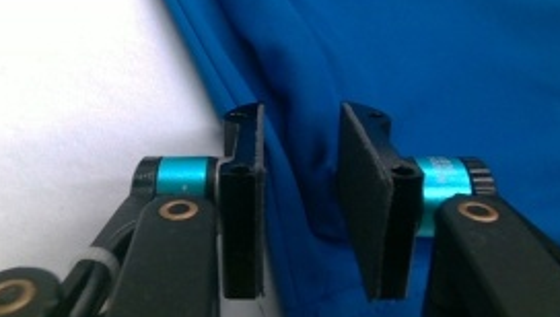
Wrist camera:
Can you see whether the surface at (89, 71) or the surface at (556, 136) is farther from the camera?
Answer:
The surface at (556, 136)
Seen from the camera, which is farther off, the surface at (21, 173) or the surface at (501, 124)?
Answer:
The surface at (501, 124)
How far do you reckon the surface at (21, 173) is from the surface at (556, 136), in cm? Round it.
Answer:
Roughly 19 centimetres
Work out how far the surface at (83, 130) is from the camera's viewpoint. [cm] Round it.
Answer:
Roughly 10 centimetres
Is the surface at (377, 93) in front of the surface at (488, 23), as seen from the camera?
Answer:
Yes
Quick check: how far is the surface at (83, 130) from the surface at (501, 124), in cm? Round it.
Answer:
Roughly 15 centimetres
